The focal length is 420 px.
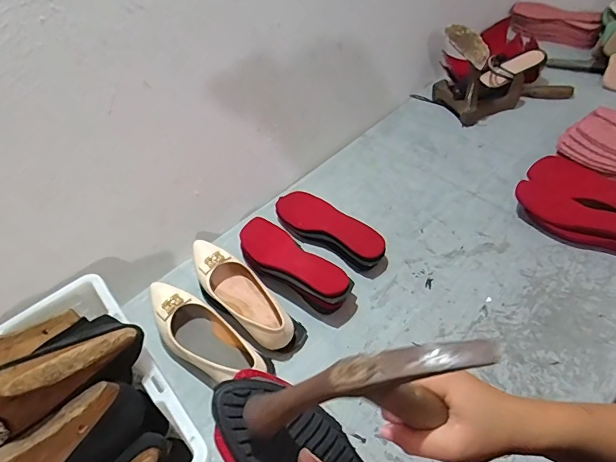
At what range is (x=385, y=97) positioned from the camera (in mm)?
1042

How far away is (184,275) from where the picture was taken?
0.81 m

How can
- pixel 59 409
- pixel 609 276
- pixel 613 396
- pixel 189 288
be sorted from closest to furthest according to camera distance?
1. pixel 59 409
2. pixel 613 396
3. pixel 609 276
4. pixel 189 288

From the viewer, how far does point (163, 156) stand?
72.7 centimetres

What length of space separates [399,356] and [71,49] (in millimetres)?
562

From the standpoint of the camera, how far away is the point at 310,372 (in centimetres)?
65.7

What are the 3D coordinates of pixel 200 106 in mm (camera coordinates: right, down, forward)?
(-176, -206, 714)

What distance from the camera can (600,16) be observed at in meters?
1.10

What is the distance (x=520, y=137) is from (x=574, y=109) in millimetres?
179

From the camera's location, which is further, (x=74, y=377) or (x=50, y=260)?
(x=50, y=260)

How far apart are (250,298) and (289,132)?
350mm

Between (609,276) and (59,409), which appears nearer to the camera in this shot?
(59,409)

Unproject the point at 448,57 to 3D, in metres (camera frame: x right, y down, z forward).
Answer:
(0.358, -0.441, 1.059)

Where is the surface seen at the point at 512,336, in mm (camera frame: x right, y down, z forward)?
(312, 161, 628)

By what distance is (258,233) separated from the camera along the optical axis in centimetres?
76.6

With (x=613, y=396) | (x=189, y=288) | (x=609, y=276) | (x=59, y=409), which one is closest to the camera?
(x=59, y=409)

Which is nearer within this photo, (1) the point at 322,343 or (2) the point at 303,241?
(1) the point at 322,343

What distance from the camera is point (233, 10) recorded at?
0.70 metres

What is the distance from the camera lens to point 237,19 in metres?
0.71

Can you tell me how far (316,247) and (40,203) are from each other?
0.44 meters

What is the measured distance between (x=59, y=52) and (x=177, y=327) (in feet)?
1.41

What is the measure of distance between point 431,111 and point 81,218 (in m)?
0.81

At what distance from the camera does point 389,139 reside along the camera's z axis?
3.249 feet
